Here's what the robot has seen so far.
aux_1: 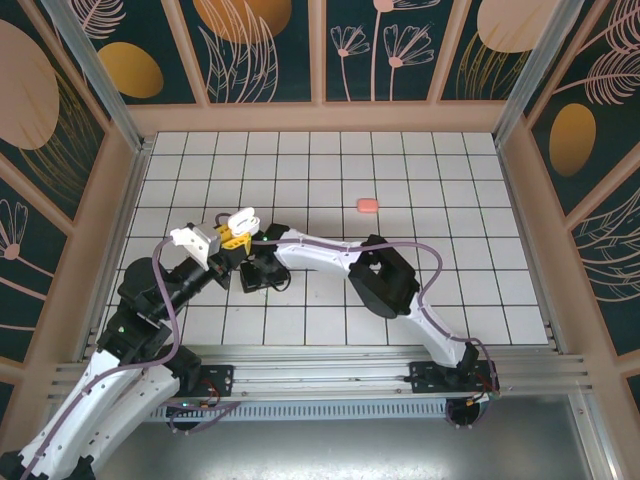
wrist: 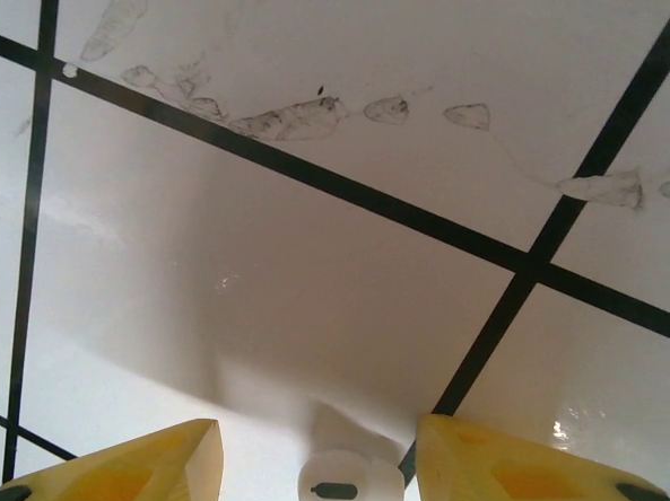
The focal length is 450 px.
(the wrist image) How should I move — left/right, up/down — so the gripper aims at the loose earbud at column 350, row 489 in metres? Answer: About 0.006 meters right and 0.006 meters down.
